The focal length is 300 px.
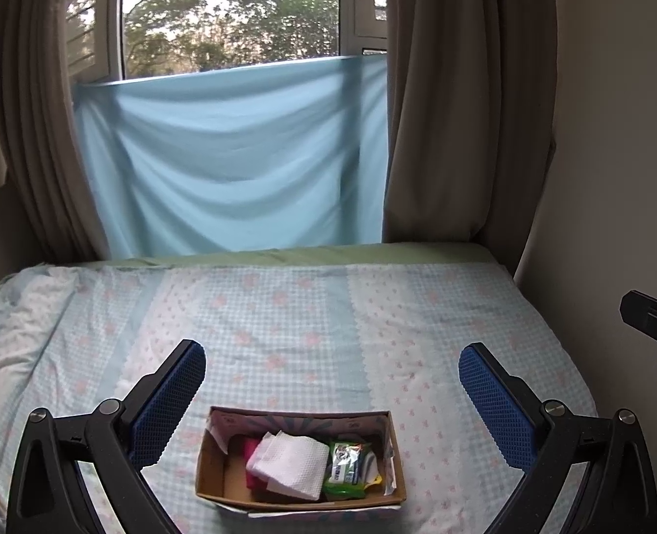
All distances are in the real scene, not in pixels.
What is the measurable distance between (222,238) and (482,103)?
110.2 cm

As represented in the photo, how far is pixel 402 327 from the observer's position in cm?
74.1

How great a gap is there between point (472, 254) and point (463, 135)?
422 millimetres

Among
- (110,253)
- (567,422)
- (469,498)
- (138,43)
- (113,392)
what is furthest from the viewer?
(110,253)

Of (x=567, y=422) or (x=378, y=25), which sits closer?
(x=567, y=422)

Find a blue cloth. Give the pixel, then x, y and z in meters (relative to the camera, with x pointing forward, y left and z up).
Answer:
[236,163], at (1.047, 0.347, 0.384)

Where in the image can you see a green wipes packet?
(347, 464)

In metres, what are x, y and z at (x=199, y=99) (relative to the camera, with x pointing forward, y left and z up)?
(0.894, 0.469, 0.597)

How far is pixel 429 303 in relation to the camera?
801 millimetres

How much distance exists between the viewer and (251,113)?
0.946 metres

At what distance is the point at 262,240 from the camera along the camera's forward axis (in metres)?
1.253

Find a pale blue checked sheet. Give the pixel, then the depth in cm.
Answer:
[314, 330], 74.6 cm

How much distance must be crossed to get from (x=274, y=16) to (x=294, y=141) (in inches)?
19.26

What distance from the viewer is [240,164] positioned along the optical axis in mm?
1052

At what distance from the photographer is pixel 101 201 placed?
1.035 m

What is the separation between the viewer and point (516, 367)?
60.6cm

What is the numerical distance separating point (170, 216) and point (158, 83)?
0.561 metres

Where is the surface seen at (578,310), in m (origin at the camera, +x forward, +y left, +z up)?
(0.712, -0.796, -0.148)

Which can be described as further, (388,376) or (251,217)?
(251,217)

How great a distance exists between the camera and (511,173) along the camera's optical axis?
86.7 cm

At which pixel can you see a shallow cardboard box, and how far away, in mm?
(216,452), 440 mm

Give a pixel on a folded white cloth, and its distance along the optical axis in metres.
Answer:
(292, 463), 0.398 metres
